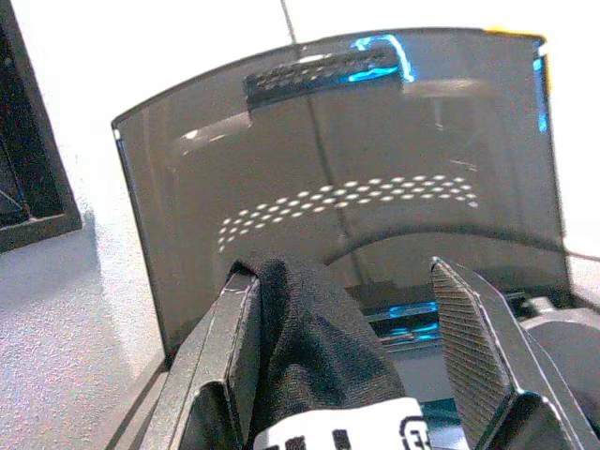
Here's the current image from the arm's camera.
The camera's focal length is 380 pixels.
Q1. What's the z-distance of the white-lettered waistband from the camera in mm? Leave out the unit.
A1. 78

